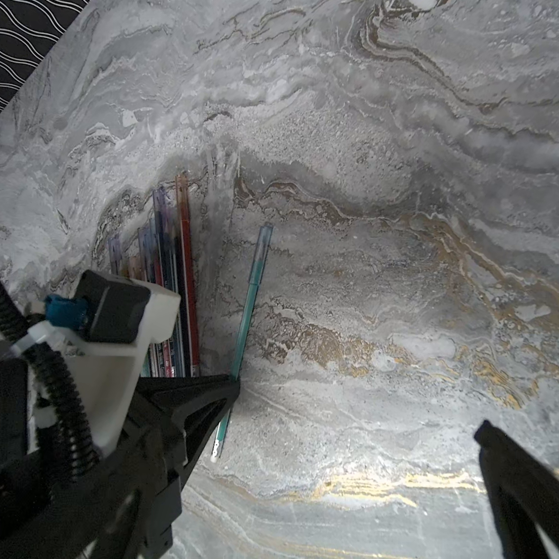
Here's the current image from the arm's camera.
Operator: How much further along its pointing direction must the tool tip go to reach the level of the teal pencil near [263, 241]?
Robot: Around 19.2 centimetres forward.
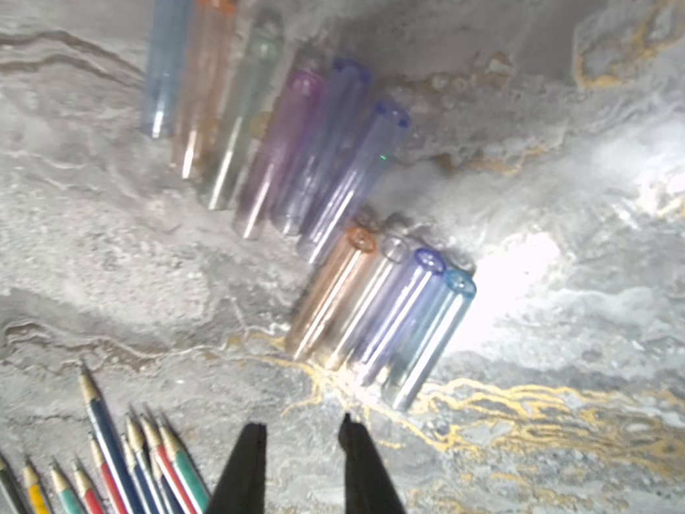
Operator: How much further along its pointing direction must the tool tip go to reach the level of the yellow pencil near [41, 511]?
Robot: Around 9.0 centimetres forward.
